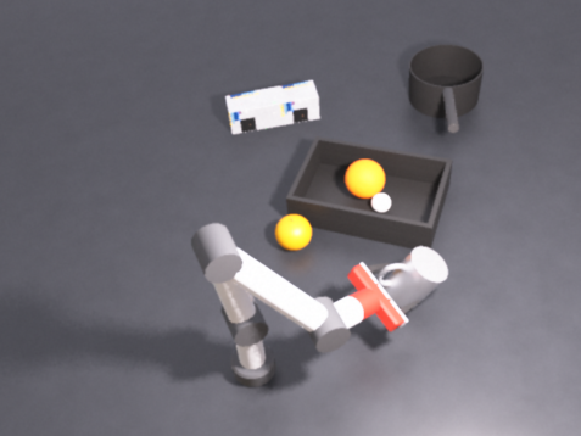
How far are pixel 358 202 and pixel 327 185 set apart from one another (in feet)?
0.286

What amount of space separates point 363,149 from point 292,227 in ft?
0.872

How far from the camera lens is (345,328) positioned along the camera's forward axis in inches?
46.97

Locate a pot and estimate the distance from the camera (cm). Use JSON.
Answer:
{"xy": [445, 72], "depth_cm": 188.5}

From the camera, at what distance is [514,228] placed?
1546 mm

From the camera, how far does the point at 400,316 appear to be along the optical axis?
4.240 ft

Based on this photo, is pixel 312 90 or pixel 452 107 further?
pixel 312 90

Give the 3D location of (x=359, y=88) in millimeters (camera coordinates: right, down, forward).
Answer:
(176, -330, 1891)

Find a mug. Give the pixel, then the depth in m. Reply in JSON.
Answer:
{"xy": [413, 277], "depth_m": 1.342}

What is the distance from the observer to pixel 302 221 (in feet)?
4.967

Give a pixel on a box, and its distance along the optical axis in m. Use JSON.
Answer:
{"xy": [273, 107], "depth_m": 1.771}

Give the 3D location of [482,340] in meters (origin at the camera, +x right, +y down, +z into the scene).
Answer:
(0.344, 0.219, 1.374)

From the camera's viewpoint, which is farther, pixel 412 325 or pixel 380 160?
pixel 380 160

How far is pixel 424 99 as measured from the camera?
1.769 metres

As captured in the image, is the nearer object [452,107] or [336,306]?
[336,306]

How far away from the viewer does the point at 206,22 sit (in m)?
2.158

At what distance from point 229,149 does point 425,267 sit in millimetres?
628

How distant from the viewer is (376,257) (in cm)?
151.8

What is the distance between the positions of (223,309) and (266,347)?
0.146 meters

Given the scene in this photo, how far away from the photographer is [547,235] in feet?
5.011
